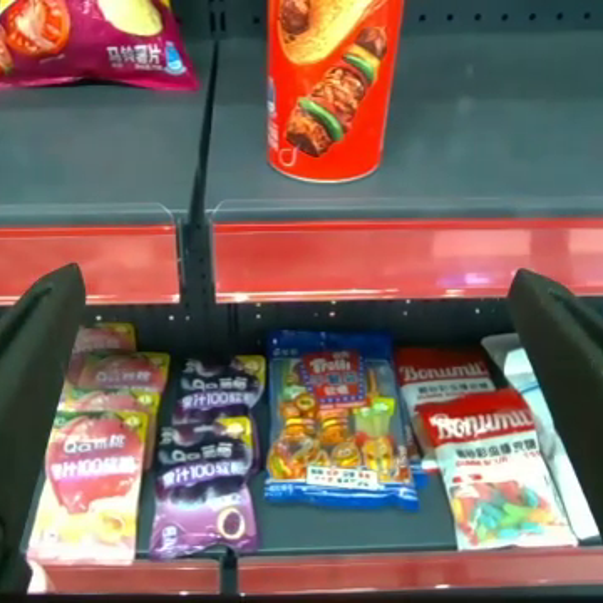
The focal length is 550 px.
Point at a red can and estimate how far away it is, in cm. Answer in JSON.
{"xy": [332, 36], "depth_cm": 24.3}
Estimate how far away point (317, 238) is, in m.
0.261
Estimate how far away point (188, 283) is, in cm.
27.8
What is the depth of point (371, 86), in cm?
26.2
